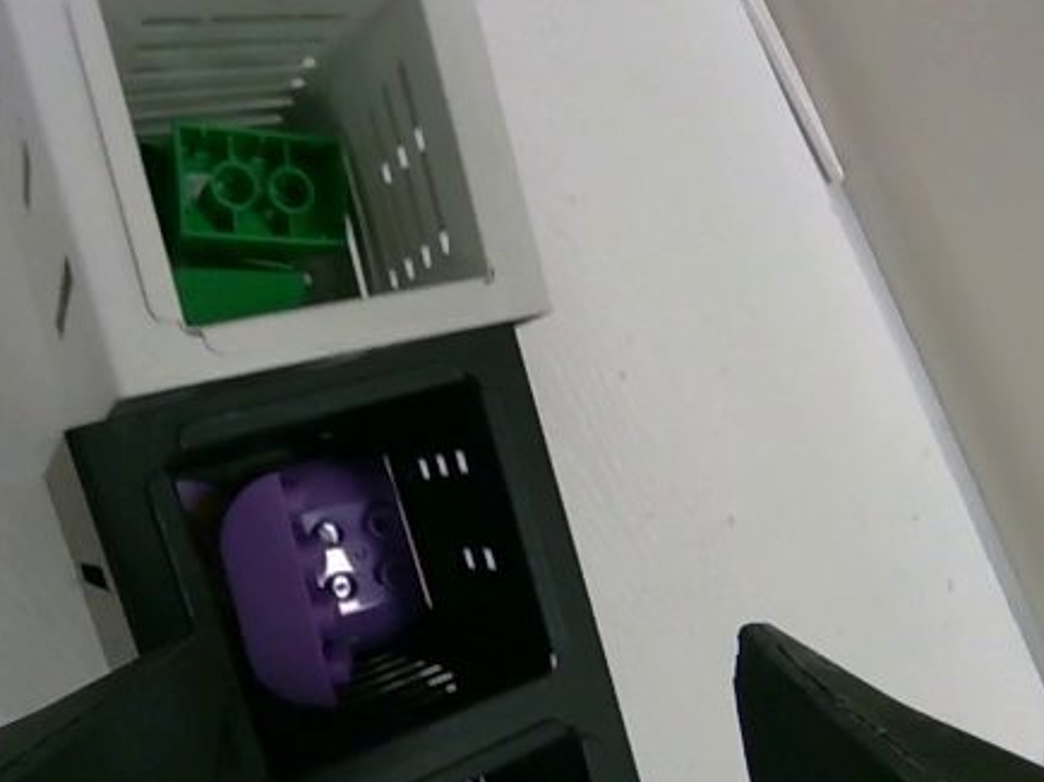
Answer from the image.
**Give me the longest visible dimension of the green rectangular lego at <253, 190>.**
48 millimeters.

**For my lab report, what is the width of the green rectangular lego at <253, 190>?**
34 millimeters.

